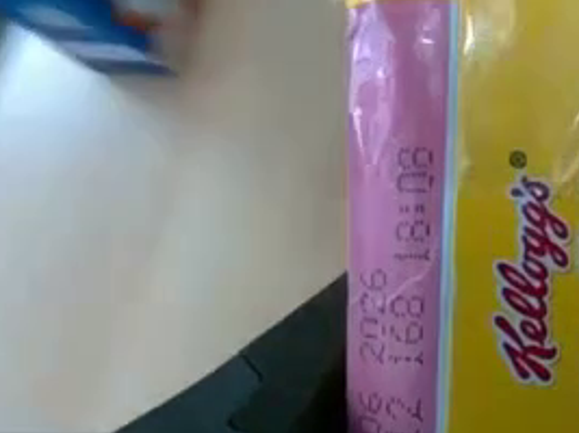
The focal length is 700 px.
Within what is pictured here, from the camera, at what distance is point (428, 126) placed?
67mm

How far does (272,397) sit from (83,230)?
0.222 meters

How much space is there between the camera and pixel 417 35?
67 mm

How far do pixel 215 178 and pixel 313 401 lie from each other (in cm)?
19.7

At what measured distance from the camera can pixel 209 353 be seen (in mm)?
243

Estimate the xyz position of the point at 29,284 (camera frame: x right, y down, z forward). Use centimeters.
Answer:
(-9.3, 2.4, 28.1)

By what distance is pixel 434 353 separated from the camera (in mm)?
66

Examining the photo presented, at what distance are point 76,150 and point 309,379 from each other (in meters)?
0.237

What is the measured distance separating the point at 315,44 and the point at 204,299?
0.099 meters

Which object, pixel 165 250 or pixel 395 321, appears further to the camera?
pixel 165 250

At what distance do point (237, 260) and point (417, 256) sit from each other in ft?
0.603

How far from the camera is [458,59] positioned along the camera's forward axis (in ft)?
0.217

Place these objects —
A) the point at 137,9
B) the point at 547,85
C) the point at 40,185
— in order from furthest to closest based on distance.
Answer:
the point at 40,185 → the point at 137,9 → the point at 547,85

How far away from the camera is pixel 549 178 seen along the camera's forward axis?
2.52 inches

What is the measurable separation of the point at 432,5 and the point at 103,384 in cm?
21.8

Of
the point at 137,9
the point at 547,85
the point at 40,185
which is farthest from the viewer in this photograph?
the point at 40,185

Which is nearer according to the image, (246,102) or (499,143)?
(499,143)

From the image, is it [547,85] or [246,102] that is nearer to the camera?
[547,85]

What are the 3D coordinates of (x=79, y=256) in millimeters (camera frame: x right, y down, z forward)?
(-74, 14, 276)

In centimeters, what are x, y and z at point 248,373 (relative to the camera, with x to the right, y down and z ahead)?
(-0.4, 1.6, 7.3)

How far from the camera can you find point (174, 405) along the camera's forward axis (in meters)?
0.068

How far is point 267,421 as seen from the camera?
0.209 ft

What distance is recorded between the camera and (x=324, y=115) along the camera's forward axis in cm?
24.9
